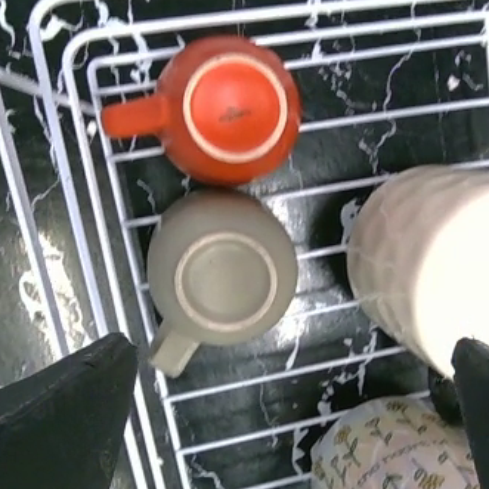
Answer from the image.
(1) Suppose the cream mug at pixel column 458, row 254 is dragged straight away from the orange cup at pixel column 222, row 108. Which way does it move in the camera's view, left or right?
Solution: right
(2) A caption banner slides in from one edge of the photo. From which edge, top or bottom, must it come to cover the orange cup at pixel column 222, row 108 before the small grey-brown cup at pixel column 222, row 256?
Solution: top
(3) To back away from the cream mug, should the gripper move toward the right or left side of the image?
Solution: left
